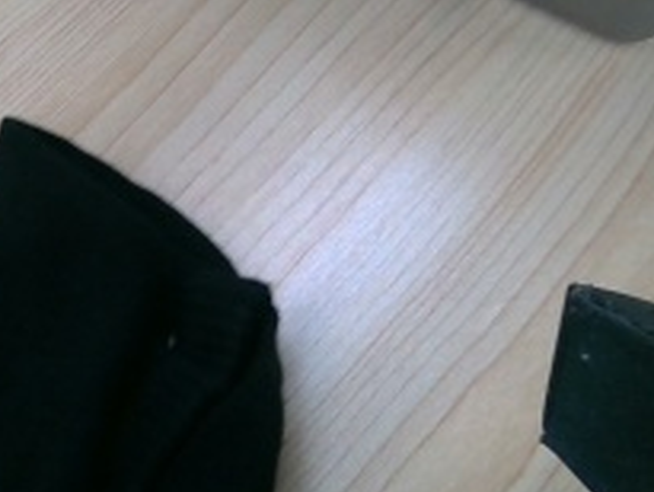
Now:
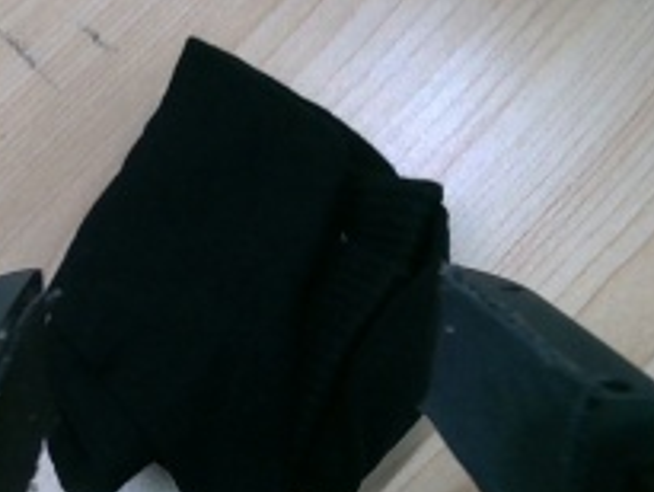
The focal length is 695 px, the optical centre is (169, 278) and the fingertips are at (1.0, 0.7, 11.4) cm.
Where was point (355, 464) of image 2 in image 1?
out of view
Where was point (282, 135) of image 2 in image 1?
[98, 223]
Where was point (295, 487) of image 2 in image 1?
out of view
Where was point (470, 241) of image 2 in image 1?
[323, 342]
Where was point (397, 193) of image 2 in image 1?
[221, 293]
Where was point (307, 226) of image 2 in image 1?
[127, 330]
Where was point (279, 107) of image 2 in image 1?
[98, 191]
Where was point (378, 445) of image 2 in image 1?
out of view
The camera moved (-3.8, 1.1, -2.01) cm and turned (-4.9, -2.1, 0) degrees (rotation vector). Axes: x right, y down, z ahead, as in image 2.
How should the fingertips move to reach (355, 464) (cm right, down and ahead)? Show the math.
In image 1: out of view, so can't triangulate
Depth ≈ 16.7 cm
Right of the camera = (x - centre x) × depth / focal length = (355 - 169) × 16.7 / 695 = 4.5 cm
Down from the camera = (y - centre y) × depth / focal length = (464 - 278) × 16.7 / 695 = 4.5 cm
From the fingertips = (right, down, depth) - fingertips = (4.5, 4.5, 16.7) - (1.0, 0.7, 11.4) = (3.5, 3.8, 5.3) cm
If I closed now, would that point be between the fingertips? no
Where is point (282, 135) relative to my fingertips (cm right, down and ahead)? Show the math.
In image 1: (98, 223)
Lens distortion: small
With the camera's turn undone = (98, 223) rotated by (4.9, 2.1, 0) degrees = (123, 163)
Parallax in x = 123 - 282 = -159 px
Pixels from centre = 123 - 169 = -46 px
Depth = (focal length × move right - pixels from centre × move ahead) / parallax = (695 × (-3.8) - (-46) × (-2.01)) / (-159) = (-2641 - 92.46) / (-159) = -2733.46 / (-159) = 17.2 cm
Right of the camera = (x - centre x) × depth / focal length = (282 - 169) × 17.2 / 695 = 2.8 cm
Down from the camera = (y - centre y) × depth / focal length = (135 - 278) × 17.2 / 695 = -3.5 cm
From the fingertips = (right, down, depth) - fingertips = (2.8, -3.5, 17.2) - (1.0, 0.7, 11.4) = (1.8, -4.2, 5.8) cm
If I closed now, would that point be between the fingertips? no
